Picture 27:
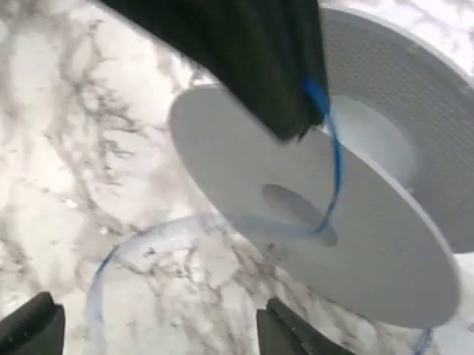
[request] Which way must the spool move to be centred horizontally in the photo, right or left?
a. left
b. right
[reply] a.
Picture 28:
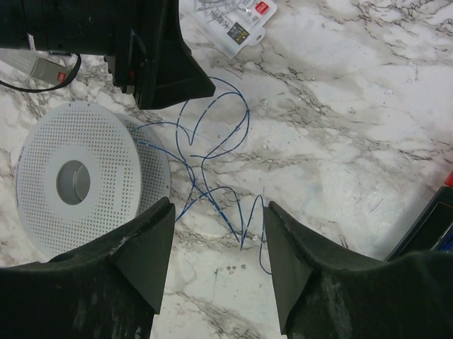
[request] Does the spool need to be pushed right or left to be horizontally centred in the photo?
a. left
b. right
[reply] b.
